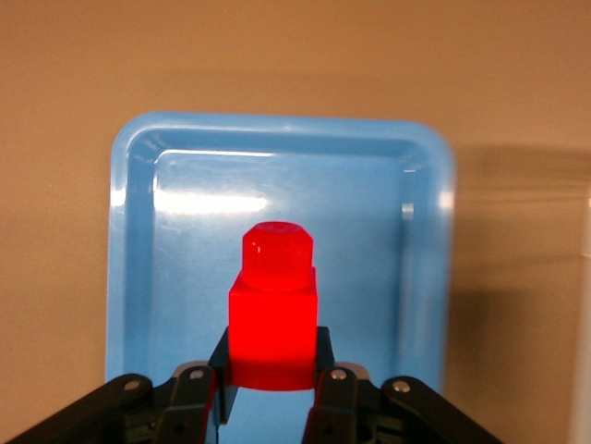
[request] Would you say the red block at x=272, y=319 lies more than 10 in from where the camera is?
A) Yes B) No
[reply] B) No
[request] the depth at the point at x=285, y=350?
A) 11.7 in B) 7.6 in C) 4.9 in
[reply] C) 4.9 in
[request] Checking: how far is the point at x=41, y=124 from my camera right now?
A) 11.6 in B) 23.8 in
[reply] A) 11.6 in
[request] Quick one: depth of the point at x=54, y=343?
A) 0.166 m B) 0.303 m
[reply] B) 0.303 m
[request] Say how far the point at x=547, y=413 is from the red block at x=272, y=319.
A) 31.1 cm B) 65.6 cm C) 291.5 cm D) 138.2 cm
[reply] A) 31.1 cm
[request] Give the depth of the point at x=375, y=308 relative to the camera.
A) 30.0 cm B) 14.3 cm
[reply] A) 30.0 cm
